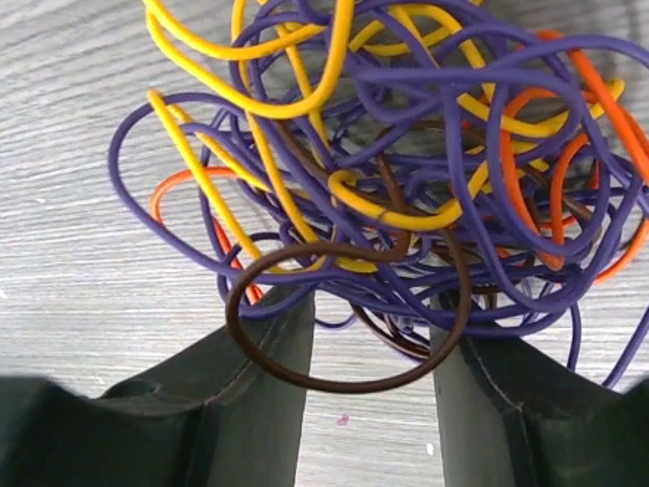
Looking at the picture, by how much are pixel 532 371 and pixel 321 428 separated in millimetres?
172

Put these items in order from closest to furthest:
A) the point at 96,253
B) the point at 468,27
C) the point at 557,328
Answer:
the point at 468,27
the point at 557,328
the point at 96,253

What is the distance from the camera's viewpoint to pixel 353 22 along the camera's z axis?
10.2 cm

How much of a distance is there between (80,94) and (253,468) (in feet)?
0.357

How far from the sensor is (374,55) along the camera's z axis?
0.338 ft

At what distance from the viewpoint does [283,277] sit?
113 millimetres

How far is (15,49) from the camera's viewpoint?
14.6cm

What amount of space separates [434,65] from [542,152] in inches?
0.94

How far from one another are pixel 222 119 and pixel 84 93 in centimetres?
4.5

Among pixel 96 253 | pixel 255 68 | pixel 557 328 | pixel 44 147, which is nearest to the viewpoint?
pixel 255 68

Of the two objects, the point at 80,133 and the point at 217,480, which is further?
the point at 80,133

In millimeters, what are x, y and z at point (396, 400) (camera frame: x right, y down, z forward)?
(26, 55, 205)

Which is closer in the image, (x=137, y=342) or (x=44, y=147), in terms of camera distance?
(x=44, y=147)

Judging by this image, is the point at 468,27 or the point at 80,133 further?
the point at 80,133

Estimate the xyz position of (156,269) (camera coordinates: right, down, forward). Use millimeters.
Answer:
(-55, 8, 196)

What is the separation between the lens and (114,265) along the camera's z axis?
0.204m

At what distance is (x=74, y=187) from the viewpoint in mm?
179

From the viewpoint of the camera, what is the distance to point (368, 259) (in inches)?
3.94

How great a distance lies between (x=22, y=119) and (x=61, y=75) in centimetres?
2.6

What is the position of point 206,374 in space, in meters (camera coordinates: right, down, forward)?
(-0.016, 0.018, 0.083)

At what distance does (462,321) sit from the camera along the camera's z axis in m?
0.100

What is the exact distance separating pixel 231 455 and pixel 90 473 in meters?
0.028

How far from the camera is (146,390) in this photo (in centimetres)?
7.5
